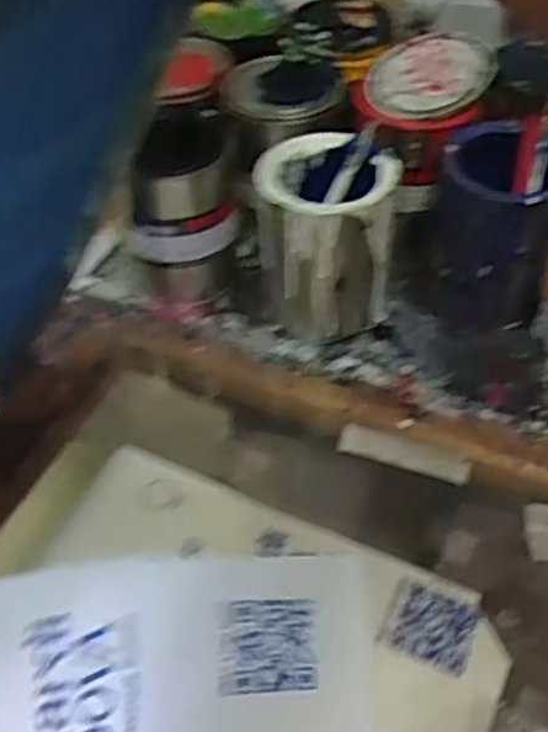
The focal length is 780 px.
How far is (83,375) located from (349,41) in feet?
1.272

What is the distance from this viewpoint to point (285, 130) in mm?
658

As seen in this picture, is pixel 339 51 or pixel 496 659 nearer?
pixel 496 659

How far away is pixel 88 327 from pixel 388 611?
358 mm

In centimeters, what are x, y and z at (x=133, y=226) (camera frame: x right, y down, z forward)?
(-11.6, -11.5, 64.9)

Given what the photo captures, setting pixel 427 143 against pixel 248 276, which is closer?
pixel 427 143

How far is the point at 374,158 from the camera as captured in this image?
2.032 feet

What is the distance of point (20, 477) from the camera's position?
60.5 centimetres

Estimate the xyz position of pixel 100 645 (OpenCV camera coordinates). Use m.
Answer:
(-0.087, 0.140, 0.385)

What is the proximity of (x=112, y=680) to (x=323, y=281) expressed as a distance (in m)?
0.352

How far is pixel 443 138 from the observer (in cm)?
65.2

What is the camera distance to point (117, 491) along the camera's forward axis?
0.579 meters

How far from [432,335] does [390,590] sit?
0.245 metres

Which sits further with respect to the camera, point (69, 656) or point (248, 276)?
point (248, 276)

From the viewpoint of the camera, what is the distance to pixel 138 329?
26.49 inches

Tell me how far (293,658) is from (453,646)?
0.122 m

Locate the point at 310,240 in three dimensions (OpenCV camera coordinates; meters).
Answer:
(0.028, -0.093, 0.590)

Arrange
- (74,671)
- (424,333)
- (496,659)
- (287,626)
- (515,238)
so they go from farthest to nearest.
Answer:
(424,333) → (515,238) → (496,659) → (287,626) → (74,671)

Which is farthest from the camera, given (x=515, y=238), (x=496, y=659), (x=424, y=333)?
(x=424, y=333)

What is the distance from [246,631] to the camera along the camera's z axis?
0.425 meters

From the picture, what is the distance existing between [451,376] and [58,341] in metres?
0.340

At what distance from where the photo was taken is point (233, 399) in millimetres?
693

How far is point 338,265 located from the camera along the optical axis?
612 mm
